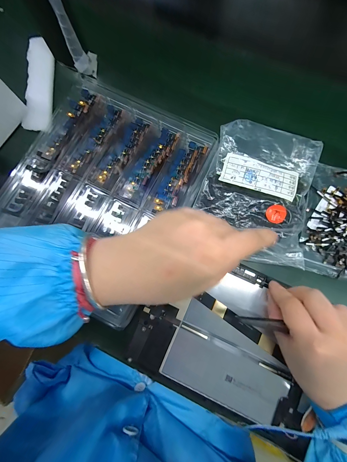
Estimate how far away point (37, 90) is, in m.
0.32
